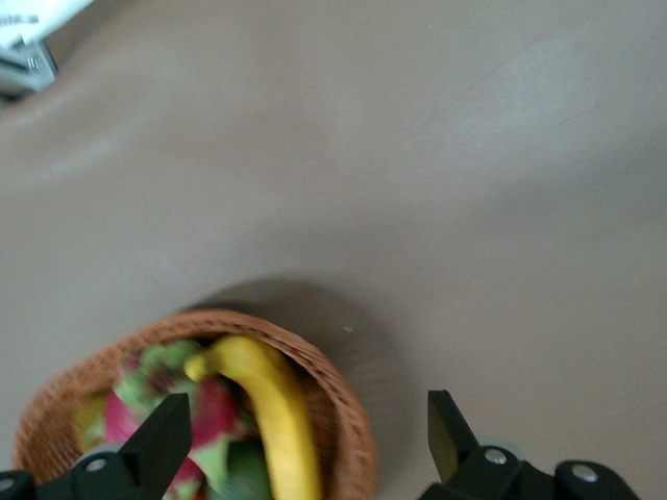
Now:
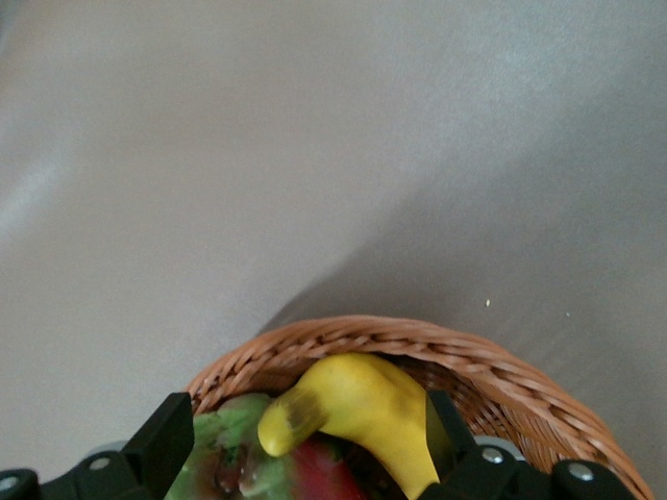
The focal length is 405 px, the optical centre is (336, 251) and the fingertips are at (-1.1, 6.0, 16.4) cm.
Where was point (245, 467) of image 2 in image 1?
[176, 380]
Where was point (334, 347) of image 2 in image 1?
[243, 332]
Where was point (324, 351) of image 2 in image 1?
[238, 332]
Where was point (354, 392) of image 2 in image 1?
[245, 360]
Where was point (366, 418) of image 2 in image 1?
[247, 374]
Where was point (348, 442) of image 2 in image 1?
[235, 382]
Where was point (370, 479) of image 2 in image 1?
[242, 404]
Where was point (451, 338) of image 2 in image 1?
[306, 349]
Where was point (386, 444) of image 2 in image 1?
[255, 390]
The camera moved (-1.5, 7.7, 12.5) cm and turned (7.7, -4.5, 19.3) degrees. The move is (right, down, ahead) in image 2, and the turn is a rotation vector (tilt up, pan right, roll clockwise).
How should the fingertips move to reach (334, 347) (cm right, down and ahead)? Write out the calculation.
Match in image 1: (243, 332)
Lens distortion: small
With the camera's turn undone = (243, 332) rotated by (-7.7, 4.5, -19.3) degrees = (314, 410)
Disparity in y = 410 − 347 = 63 px
Pixels from centre = 410 − 251 = 159 px
Depth = (focal length × move down − pixels from centre × move ahead) ÷ disparity = (405 × 7.7 − 159 × 12.5) ÷ 63 = (3118.5 − 1987.5) ÷ 63 = 1131 ÷ 63 = 18.0 cm
Right of the camera = (x − centre x) × depth ÷ focal length = (334 − 336) × 18.0 ÷ 405 = -0.1 cm
Down from the camera = (y − centre y) × depth ÷ focal length = (347 − 251) × 18.0 ÷ 405 = 4.3 cm
Offset = (right, down, depth) − fingertips = (-0.1, 4.3, 18.0) − (-1.1, 6.0, 16.4) = (1.0, -1.7, 1.6) cm
Between the fingers? no
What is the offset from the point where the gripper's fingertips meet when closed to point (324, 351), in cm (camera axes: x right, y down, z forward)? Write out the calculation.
Match in image 1: (238, 332)
Lens distortion: small
With the camera's turn undone = (238, 332) rotated by (-7.7, 4.5, -19.3) degrees = (309, 412)
Disparity in y = 412 − 351 = 61 px
Pixels from centre = 412 − 251 = 161 px
Depth = (focal length × move down − pixels from centre × move ahead) ÷ disparity = (405 × 7.7 − 161 × 12.5) ÷ 61 = (3118.5 − 2012.5) ÷ 61 = 1106 ÷ 61 = 18.1 cm
Right of the camera = (x − centre x) × depth ÷ focal length = (324 − 336) × 18.1 ÷ 405 = -0.5 cm
Down from the camera = (y − centre y) × depth ÷ focal length = (351 − 251) × 18.1 ÷ 405 = 4.5 cm
Offset = (right, down, depth) − fingertips = (-0.5, 4.5, 18.1) − (-1.1, 6.0, 16.4) = (0.6, -1.5, 1.7) cm
Between the fingers? no
